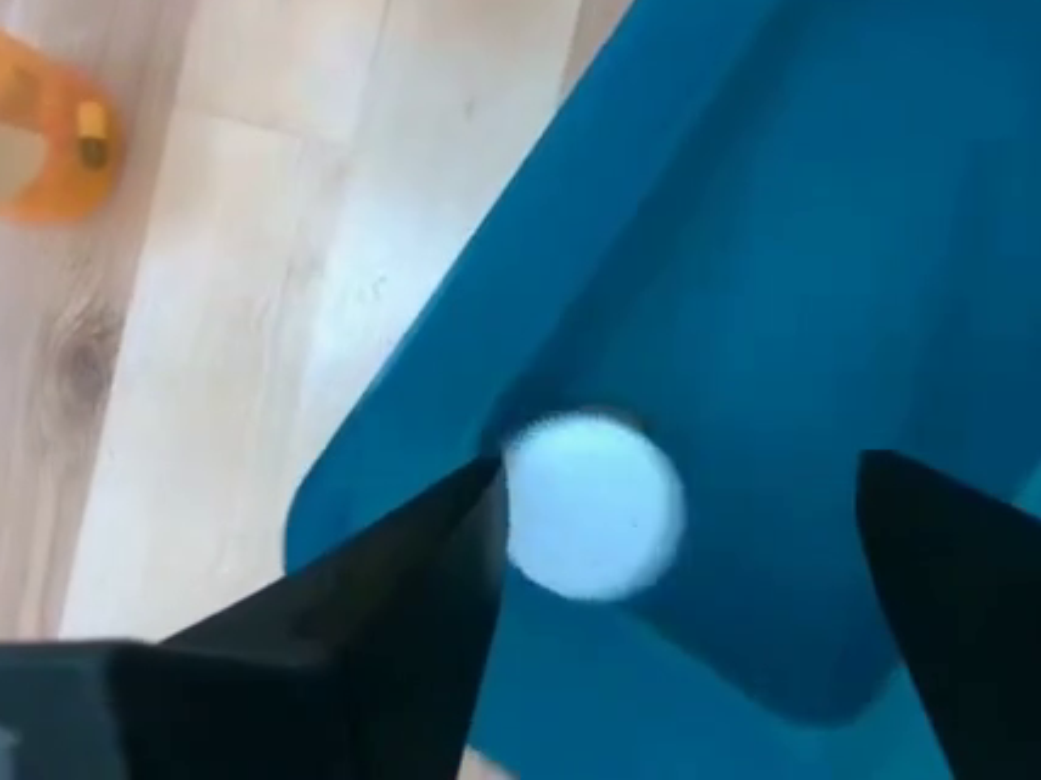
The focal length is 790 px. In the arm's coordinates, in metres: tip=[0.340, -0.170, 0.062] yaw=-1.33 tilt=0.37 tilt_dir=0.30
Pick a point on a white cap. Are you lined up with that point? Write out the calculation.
White cap: pixel (592, 504)
Going straight down, the gripper lands at: (675, 480)
Gap right in the image ≈ -0.012 m
Gap up in the image ≈ -0.003 m
Image right, in the arm's axes = (cos(yaw), sin(yaw)) = (cos(-1.33), sin(-1.33)) = (0.238, -0.971)
Image up, in the arm's axes = (-sin(yaw), cos(yaw)) = (0.971, 0.238)
Move = gap right × image right + gap up × image up = -0.012 × (0.238, -0.971) + (-0.003) × (0.971, 0.238) = (-0.006, 0.011) m
New position = tip + move = (0.340, -0.170) + (-0.006, 0.011) = (0.334, -0.159) m
Length of the move = √((-0.006)² + 0.011²) = 0.013 m
Lined up (within 0.02 m)? 0.013 < 0.02, so yes
